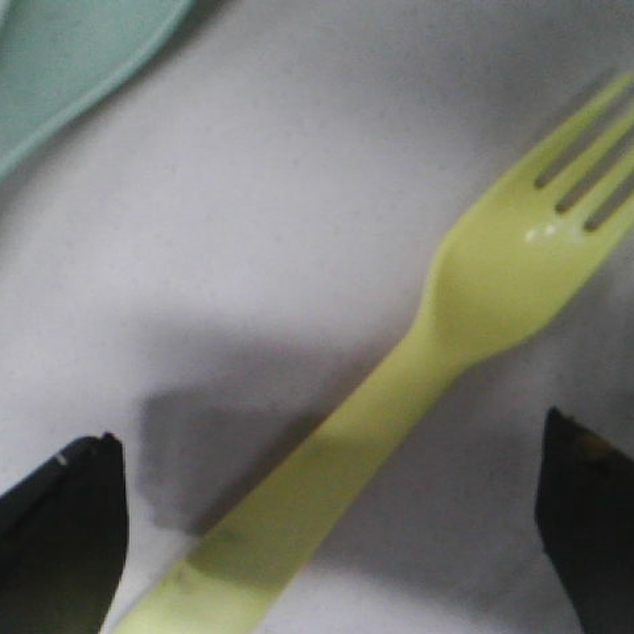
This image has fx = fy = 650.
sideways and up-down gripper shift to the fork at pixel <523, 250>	37 mm right, then 36 mm up
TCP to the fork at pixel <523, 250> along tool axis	23 mm
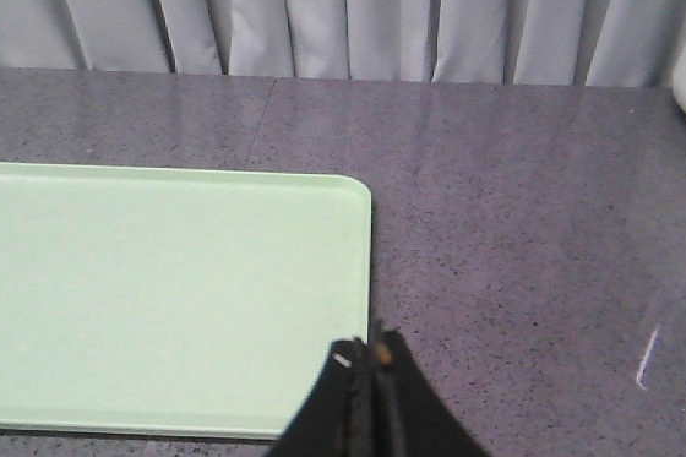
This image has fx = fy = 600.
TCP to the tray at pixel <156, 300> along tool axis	271 mm
